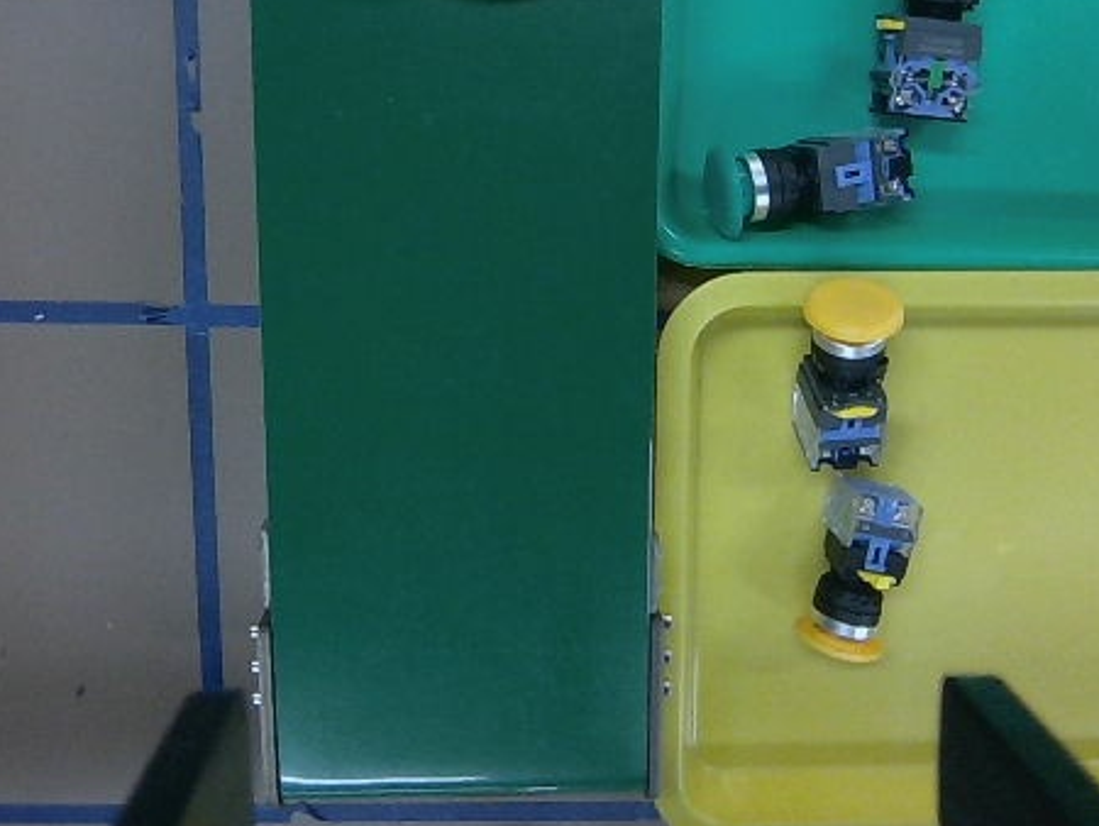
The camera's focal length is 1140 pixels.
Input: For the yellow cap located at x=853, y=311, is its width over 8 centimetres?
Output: Nope.
